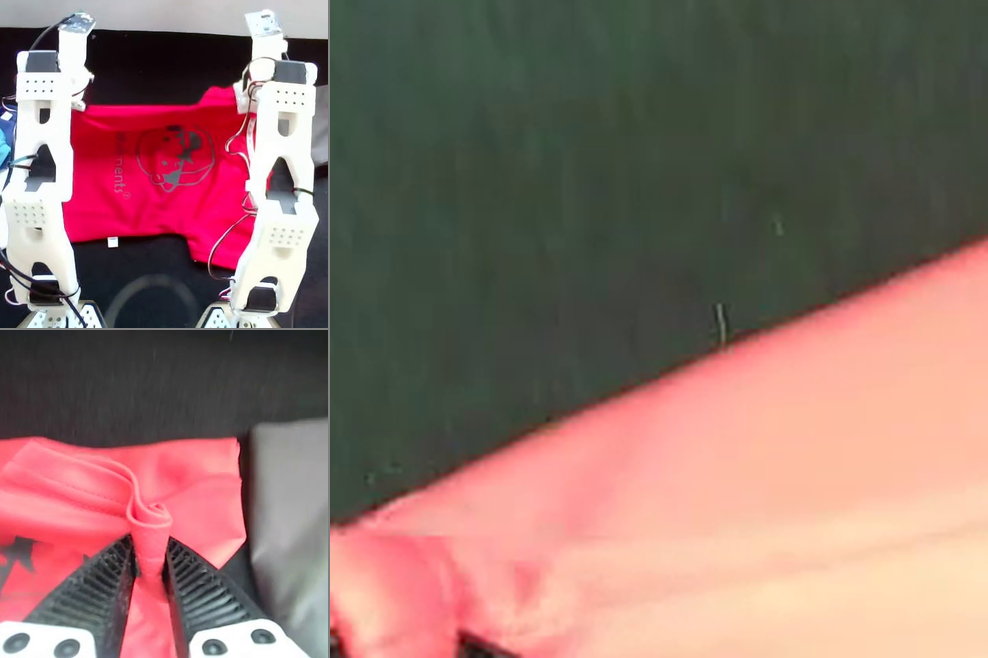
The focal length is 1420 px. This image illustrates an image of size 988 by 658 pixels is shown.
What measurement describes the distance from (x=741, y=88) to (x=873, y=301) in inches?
1.24

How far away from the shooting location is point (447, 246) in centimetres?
18.5

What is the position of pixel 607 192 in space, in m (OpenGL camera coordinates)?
(-0.007, 0.017, -0.185)

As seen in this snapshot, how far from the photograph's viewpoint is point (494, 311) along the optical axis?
0.610ft

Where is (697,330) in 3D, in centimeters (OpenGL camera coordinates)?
(0.5, 0.0, -18.7)

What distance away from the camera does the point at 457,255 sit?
0.607ft

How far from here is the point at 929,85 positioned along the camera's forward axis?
18.5cm

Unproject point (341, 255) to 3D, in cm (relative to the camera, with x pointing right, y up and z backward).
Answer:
(-4.1, 1.0, -18.4)

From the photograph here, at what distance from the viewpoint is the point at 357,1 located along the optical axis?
0.598ft

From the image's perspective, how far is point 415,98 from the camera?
0.183 m

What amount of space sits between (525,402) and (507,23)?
1.89 inches

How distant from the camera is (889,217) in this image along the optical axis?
0.186 metres

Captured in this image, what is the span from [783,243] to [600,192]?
24 millimetres

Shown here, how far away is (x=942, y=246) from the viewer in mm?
187

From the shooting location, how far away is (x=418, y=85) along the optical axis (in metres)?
0.183
